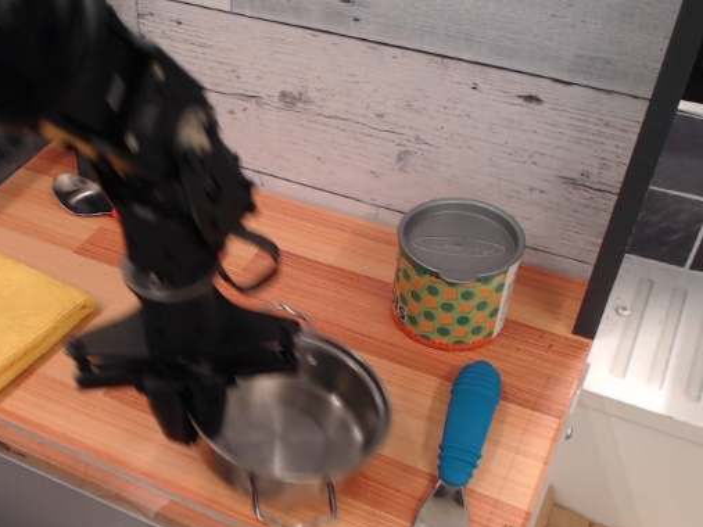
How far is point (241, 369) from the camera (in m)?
0.386
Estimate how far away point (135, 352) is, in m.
0.366
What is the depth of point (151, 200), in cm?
31.1
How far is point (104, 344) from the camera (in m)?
0.370
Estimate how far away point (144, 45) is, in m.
0.246
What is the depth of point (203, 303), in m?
0.343
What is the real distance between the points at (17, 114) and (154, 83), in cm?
5.5
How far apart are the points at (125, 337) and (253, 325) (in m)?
0.057
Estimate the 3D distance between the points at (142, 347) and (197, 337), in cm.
2.7
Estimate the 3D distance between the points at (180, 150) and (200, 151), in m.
0.012
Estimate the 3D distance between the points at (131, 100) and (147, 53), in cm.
1.5
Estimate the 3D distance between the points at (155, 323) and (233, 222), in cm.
5.5
